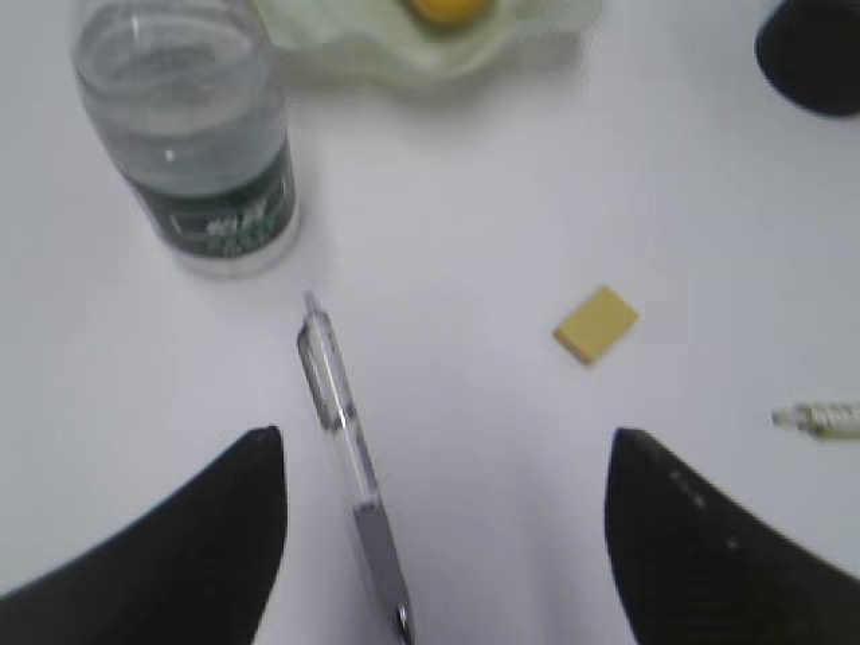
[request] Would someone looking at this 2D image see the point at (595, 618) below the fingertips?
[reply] Yes.
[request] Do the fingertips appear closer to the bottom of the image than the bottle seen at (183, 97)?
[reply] Yes.
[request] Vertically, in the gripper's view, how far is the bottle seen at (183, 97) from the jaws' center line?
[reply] About 2.3 inches up.
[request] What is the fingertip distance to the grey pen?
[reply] Distance is 6.3 inches.
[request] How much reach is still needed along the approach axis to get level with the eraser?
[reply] Around 6.5 inches to go.
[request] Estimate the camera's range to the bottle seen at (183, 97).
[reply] It's roughly 7.4 inches from the lens.
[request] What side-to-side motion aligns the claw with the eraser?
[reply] 2.9 inches to the right, more or less.
